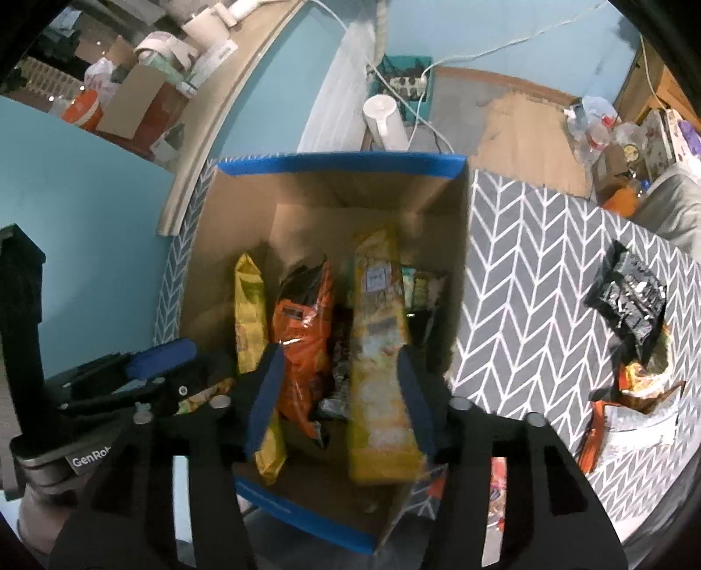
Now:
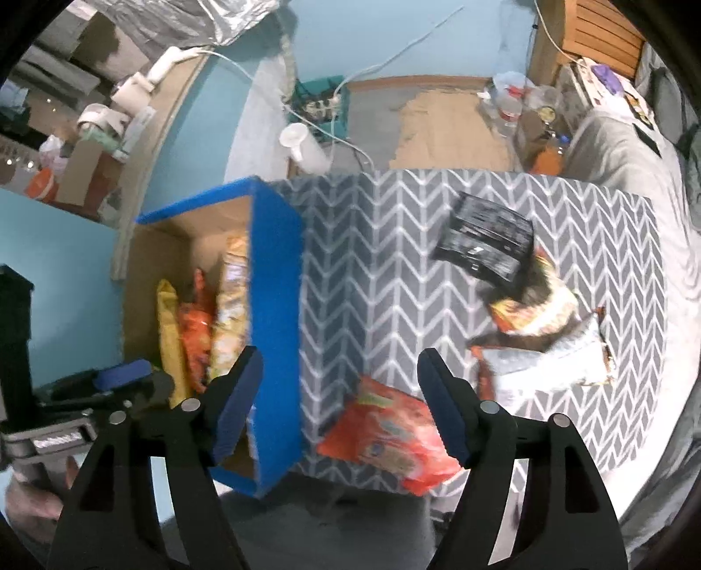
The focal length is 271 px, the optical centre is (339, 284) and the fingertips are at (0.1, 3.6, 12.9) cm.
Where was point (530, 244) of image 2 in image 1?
[661, 313]
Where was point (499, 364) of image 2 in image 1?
[616, 422]
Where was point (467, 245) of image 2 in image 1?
[621, 302]
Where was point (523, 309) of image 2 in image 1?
[647, 376]
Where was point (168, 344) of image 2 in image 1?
[246, 348]
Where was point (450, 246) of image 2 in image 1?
[608, 299]
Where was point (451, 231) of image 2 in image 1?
[612, 284]
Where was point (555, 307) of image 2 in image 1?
[665, 378]
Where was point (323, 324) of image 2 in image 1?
[468, 354]
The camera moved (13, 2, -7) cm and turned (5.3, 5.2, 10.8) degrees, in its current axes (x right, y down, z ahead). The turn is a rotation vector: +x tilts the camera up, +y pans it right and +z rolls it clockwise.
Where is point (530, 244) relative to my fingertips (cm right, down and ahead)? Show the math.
Same point in image 1: (661, 313)
Lens distortion: too large to triangulate
Depth by eye ≈ 21.0 cm
Right of the camera ≈ 18.3 cm
Down from the camera ≈ -3.8 cm
Offset = (right, down, depth) - fingertips = (18.3, -3.8, 21.0) - (0.1, 3.6, 12.9) = (18.2, -7.4, 8.1) cm
Would closing now pinch that exact spot? no
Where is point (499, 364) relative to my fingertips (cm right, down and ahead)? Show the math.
Same point in image 1: (616, 422)
Lens distortion: too large to triangulate
Depth by eye ≈ 20.6 cm
Right of the camera ≈ 14.6 cm
Down from the camera ≈ 7.3 cm
Offset = (right, down, depth) - fingertips = (14.6, 7.3, 20.6) - (0.1, 3.6, 12.9) = (14.5, 3.7, 7.7) cm
Would closing now pinch that exact spot? no
